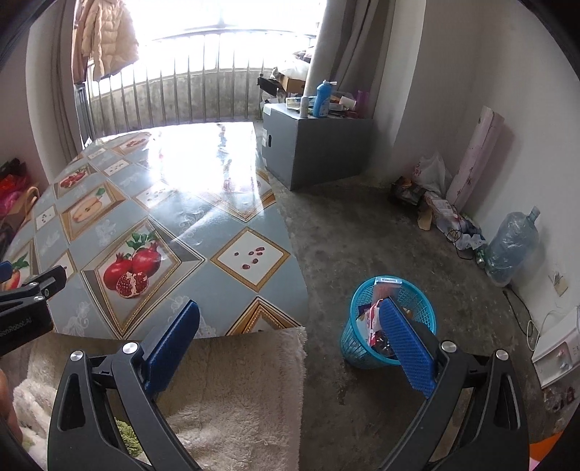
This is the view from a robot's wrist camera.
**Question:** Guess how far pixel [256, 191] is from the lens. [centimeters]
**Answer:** 35.8 cm.

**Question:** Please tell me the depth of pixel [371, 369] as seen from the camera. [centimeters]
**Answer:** 60.5 cm.

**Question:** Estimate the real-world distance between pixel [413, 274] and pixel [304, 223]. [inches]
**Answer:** 22.7 in.

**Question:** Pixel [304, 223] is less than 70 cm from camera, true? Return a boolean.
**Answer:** False

